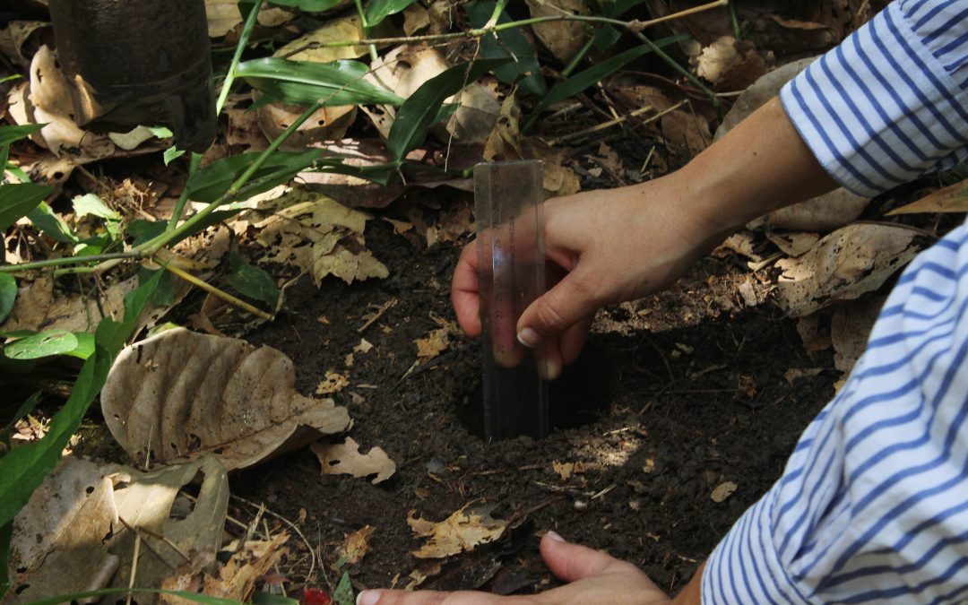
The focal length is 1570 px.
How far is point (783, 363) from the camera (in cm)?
90.2
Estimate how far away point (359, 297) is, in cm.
95.2
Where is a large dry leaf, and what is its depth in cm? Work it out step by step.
Position in the image: (211, 401)
Endpoints: (103, 390), (349, 415)
Size in the image = √((349 − 103)² + (415 − 390)²) = 247 px
Real size ≈ 13.5 cm
Depth = focal length × real size / size in the image = 1570 × 13.5 / 247 = 85.8 cm
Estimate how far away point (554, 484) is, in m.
0.841
